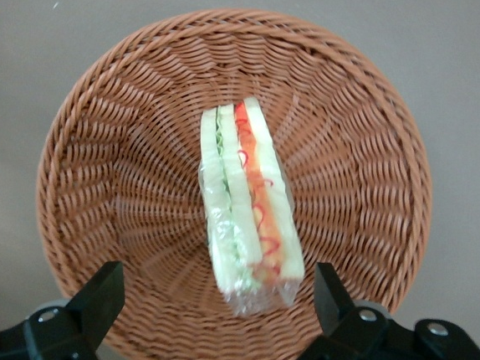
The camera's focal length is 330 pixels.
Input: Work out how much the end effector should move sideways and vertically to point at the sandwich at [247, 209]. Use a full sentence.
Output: The lateral and vertical move bringing the gripper in line with the sandwich at [247, 209] is 1.4 centimeters right and 2.1 centimeters up.
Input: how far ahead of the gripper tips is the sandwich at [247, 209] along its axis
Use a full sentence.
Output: The approach depth from the fingertips to the sandwich at [247, 209] is about 2.9 centimeters.
